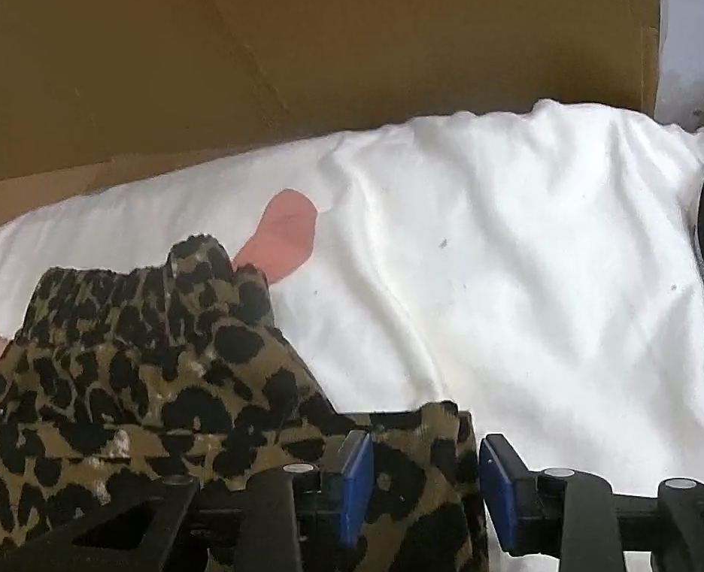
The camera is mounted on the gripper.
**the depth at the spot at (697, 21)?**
It's roughly 22.4cm from the lens.

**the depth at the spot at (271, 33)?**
It's roughly 30.0cm from the lens.

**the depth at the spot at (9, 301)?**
It's roughly 35.3cm from the lens.

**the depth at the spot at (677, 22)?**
It's roughly 22.9cm from the lens.

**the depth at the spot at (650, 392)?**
It's roughly 16.2cm from the lens.

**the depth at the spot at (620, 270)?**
It's roughly 19.3cm from the lens.

